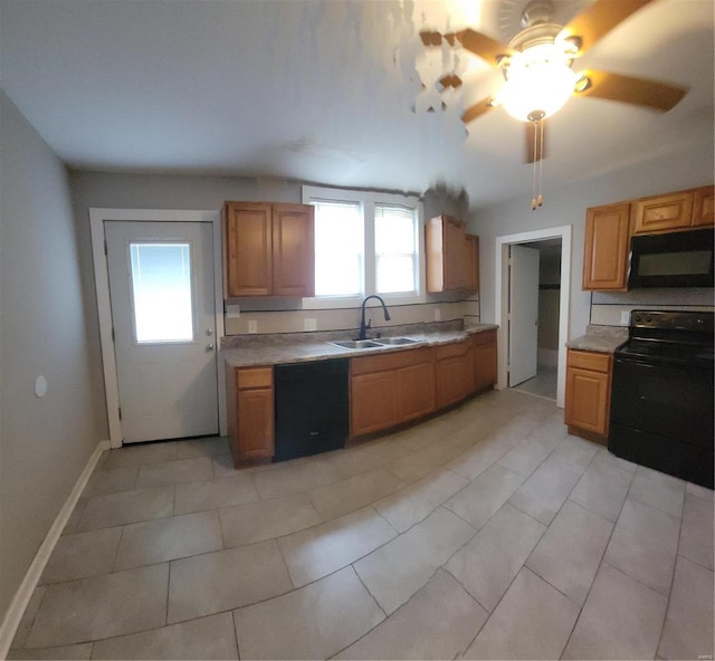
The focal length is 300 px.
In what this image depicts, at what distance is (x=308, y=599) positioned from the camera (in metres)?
1.20

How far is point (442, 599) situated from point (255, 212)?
101 inches

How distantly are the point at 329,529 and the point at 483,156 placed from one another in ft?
8.89

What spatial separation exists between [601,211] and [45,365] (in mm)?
3927

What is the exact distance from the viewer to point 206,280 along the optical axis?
8.33 feet

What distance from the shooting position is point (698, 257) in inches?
71.9

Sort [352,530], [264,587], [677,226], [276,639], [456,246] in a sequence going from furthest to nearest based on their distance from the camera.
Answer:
1. [456,246]
2. [677,226]
3. [352,530]
4. [264,587]
5. [276,639]

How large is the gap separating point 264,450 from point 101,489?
3.33ft

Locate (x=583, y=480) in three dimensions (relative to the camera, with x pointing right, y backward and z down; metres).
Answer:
(1.47, -1.93, 0.97)

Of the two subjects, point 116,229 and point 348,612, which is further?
point 116,229

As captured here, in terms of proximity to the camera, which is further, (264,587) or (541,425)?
(541,425)

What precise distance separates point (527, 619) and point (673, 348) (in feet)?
5.90

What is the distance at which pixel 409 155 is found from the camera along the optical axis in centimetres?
222

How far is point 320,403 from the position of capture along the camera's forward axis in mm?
2281

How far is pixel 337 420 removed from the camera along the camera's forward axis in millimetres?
2352

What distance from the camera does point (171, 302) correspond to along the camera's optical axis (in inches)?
98.6

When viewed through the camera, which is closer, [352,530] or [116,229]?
[352,530]

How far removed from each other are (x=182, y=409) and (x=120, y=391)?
50 centimetres

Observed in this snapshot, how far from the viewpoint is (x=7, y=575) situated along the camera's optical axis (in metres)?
1.14

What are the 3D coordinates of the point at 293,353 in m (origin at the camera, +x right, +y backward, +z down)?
(-0.50, -2.34, 0.18)

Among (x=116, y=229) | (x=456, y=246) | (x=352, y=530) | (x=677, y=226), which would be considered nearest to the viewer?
(x=352, y=530)

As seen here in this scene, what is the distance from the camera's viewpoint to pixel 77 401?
2051 millimetres

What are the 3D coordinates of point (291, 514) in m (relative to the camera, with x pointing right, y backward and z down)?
(-0.38, -1.68, 1.04)
